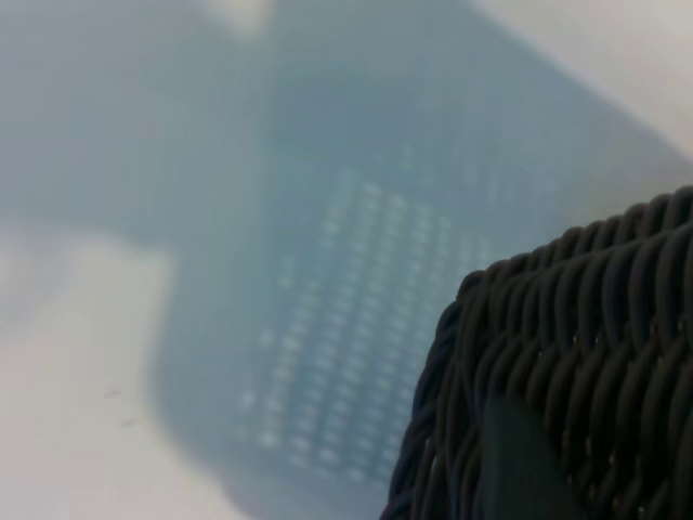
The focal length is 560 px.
depth to the point at x=492, y=159 - 18.8 cm.
depth to the point at x=640, y=151 - 20.7 cm.
depth to the point at x=9, y=139 - 14.6 cm.
depth to the point at x=637, y=36 - 20.7 cm.
depth to the point at x=609, y=133 - 20.4 cm.
depth to the point at x=488, y=189 - 18.7 cm.
